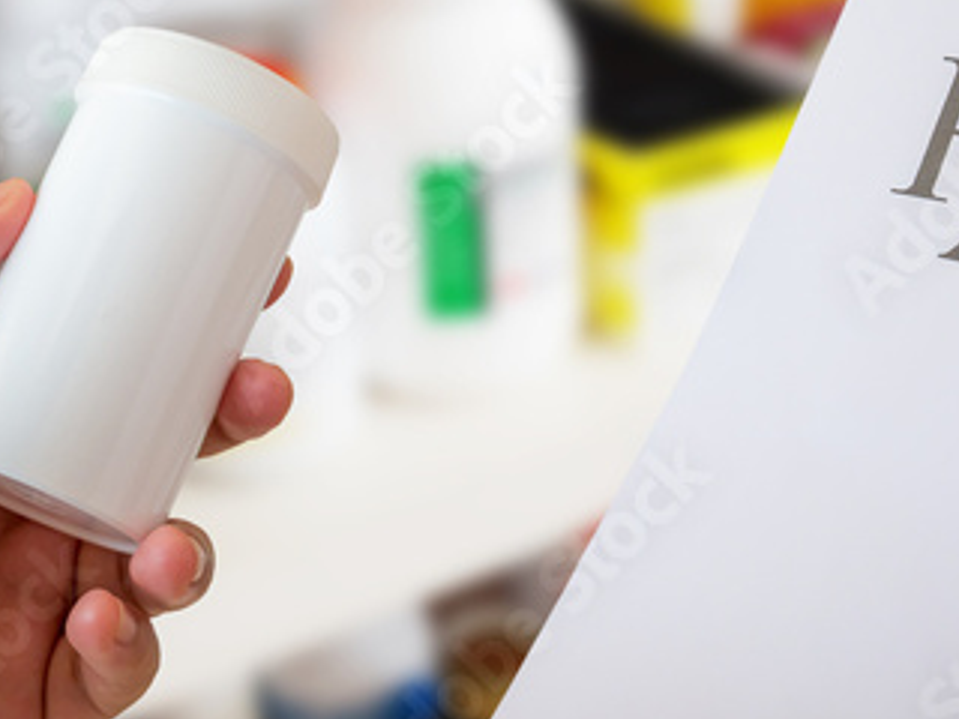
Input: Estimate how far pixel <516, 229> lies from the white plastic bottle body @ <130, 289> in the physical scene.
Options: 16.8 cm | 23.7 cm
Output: 23.7 cm
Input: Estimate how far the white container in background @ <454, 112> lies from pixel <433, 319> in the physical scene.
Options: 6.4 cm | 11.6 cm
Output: 6.4 cm
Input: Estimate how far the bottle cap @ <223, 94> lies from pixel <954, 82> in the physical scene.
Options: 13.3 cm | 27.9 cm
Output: 13.3 cm
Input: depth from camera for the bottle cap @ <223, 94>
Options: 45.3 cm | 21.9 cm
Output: 45.3 cm
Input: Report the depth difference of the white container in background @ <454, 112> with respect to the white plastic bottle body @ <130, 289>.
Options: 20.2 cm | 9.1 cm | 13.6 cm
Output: 20.2 cm
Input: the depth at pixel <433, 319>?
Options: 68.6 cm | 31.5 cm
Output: 68.6 cm
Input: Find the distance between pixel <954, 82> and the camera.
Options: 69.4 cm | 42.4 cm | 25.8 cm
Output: 42.4 cm
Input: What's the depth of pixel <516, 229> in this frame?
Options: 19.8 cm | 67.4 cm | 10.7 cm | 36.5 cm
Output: 67.4 cm
